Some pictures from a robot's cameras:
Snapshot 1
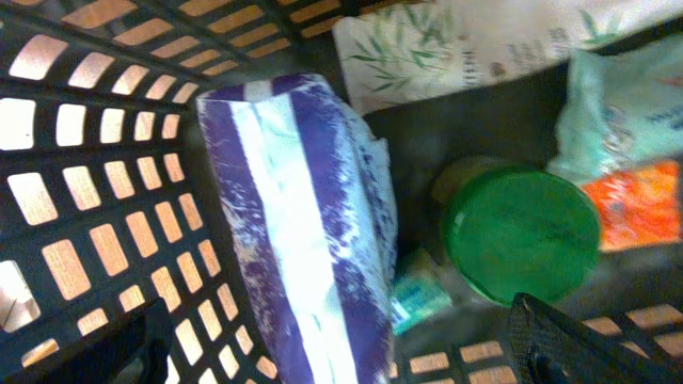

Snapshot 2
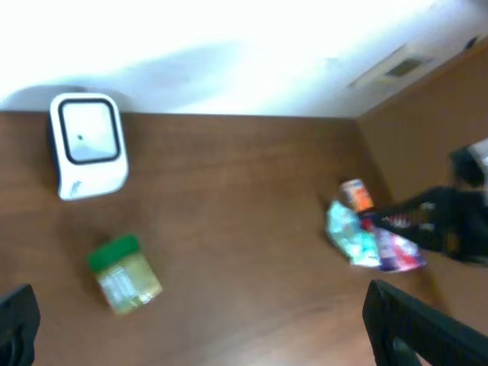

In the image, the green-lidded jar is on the left.
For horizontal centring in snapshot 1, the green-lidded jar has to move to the left.
